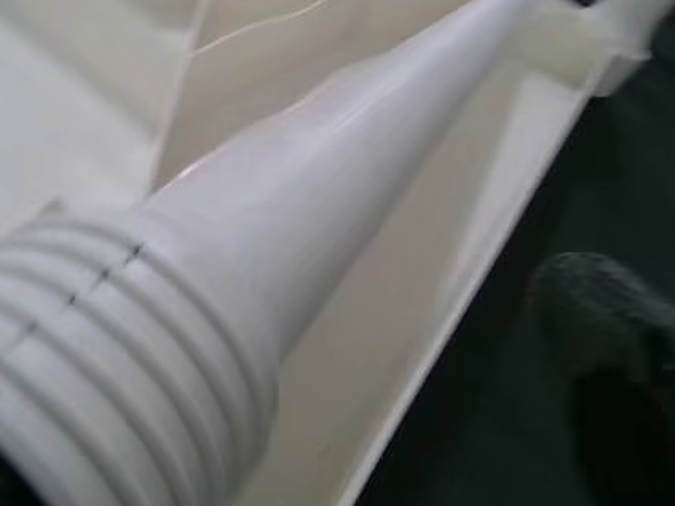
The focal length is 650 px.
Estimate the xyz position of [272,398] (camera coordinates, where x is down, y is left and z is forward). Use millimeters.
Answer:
(18, 8, 82)

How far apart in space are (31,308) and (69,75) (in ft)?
0.54

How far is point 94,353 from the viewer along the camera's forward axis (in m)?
0.07

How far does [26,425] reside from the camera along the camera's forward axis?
0.06 m

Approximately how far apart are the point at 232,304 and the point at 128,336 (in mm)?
14

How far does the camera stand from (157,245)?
0.07m

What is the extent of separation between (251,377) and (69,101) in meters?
0.16

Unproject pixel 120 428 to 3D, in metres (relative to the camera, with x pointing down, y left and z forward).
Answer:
(0.018, 0.023, 0.067)

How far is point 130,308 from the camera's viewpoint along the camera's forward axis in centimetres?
7.1

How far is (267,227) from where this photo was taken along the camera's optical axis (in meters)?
0.10

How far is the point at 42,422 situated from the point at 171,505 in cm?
1.7

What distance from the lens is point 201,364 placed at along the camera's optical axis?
7.4 cm

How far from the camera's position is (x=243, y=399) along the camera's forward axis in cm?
7.8

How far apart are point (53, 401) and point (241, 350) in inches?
0.87

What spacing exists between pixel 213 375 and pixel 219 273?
1.3 cm

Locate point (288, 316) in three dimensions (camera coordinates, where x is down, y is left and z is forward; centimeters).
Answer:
(0.9, 0.7, 9.3)

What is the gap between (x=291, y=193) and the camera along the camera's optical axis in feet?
0.35

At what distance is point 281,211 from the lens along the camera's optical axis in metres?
0.10
